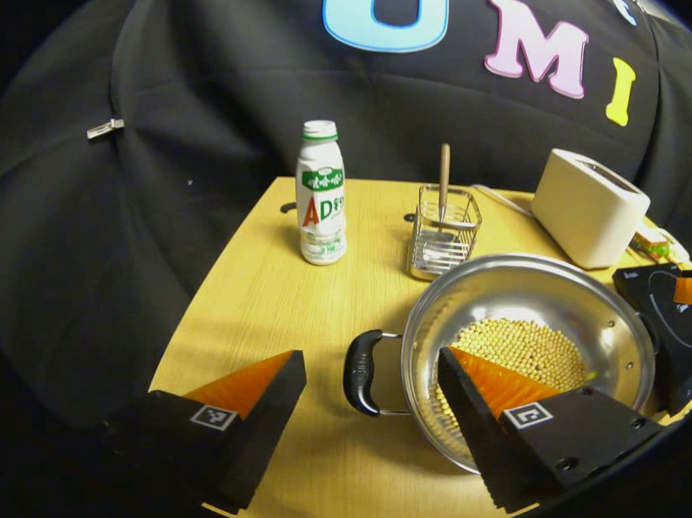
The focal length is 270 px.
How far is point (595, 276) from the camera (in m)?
0.358
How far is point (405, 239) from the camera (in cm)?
43.0
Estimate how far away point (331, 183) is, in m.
0.288
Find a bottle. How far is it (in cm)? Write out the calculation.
Location: (320, 192)
Opposite edges: (295, 193), (343, 192)
Apparent size = √((343 − 295)² + (193 − 192)²) = 48 px
True size ≈ 5.3 cm
Depth = focal length × true size / apparent size = 270 × 5.3 / 48 = 29.8 cm
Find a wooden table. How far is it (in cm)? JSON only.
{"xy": [269, 294], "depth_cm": 29.5}
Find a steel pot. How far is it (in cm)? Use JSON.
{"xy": [531, 310], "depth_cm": 27.5}
